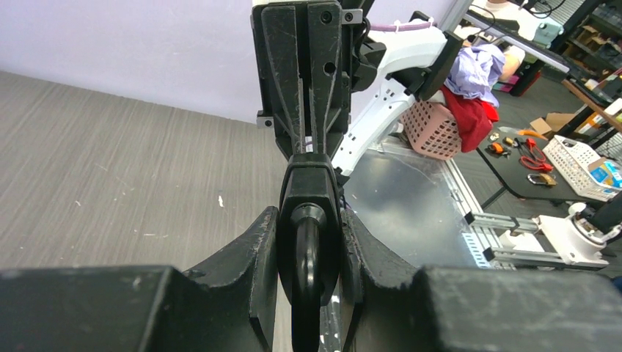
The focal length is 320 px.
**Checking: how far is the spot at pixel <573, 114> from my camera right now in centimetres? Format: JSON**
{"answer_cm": 345.6}

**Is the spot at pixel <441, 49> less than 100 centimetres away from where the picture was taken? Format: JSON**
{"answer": true}

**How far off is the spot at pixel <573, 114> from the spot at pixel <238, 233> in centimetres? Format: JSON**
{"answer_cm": 423.6}

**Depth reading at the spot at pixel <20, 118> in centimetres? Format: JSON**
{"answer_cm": 63.7}

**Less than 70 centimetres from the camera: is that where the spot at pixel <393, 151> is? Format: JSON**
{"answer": false}

